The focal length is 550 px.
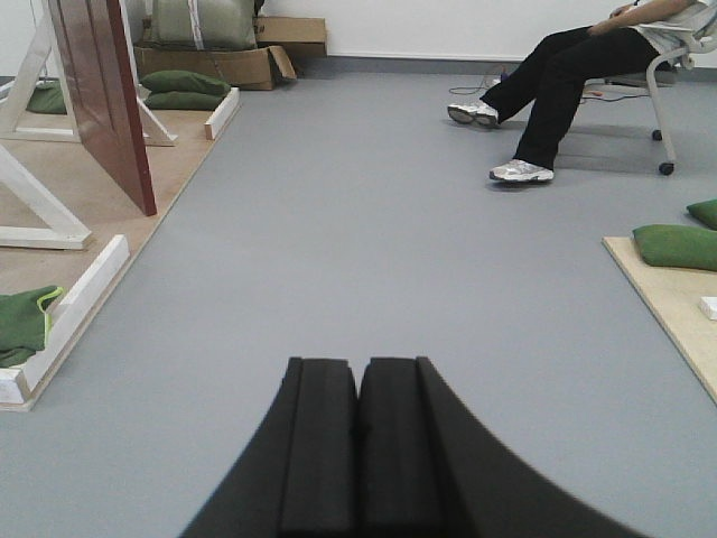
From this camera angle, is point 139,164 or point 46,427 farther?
point 139,164

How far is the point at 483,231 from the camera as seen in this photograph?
2.038 m

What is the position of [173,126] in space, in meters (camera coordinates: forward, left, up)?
(2.891, 0.953, 0.645)

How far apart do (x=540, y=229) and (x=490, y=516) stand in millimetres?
2091

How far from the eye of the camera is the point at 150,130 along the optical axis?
260.2 centimetres

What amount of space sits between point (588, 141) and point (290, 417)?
120.75 inches

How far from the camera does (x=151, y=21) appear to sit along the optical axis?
10.965 ft

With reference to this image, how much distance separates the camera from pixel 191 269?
1.779 meters

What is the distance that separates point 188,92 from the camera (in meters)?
3.087

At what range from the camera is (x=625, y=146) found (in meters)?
2.838

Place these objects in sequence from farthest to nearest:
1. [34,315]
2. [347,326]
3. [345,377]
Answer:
[347,326] → [34,315] → [345,377]

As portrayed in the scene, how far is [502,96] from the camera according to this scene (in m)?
2.924

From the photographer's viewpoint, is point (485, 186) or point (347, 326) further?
point (485, 186)

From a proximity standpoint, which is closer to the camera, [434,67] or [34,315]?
[34,315]

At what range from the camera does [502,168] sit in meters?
2.349

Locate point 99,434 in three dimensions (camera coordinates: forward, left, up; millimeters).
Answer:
(1219, 561, -401)

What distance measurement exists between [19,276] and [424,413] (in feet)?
6.201

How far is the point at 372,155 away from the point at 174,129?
1.035m

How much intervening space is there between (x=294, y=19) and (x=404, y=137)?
1361 mm

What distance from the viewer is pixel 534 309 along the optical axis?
5.388 feet

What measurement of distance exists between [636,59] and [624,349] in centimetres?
139.2

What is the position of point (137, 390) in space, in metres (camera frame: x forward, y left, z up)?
(1.331, 0.523, -0.334)

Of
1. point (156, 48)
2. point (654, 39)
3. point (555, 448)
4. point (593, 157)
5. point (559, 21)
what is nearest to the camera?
point (555, 448)
